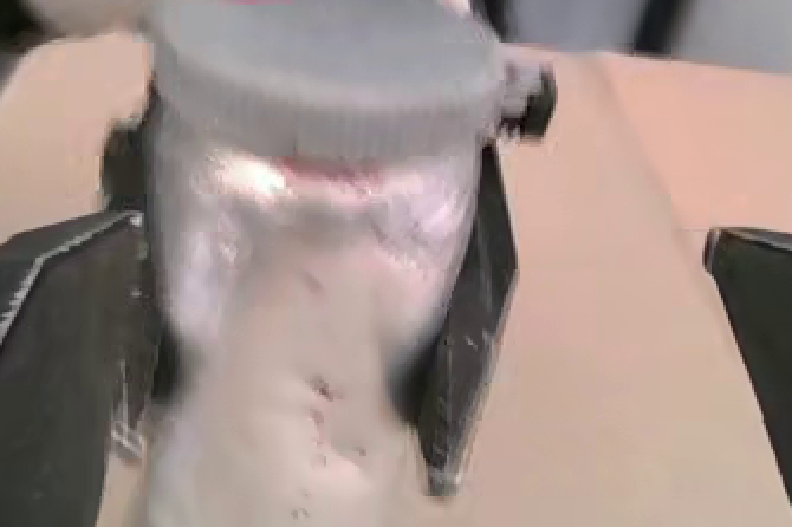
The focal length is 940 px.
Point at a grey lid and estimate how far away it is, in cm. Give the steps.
Location: (403, 83)
Opposite edges: (155, 54), (502, 74)
Size in the image = sqrt((502 - 155)**2 + (74 - 54)**2) = 348 px
Real size ~ 4.6 cm
Distance from the camera = focal length * real size / size in the image = 940 * 4.6 / 348 = 12.4 cm
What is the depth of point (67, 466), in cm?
7.6
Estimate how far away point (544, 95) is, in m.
0.201
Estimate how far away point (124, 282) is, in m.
0.095
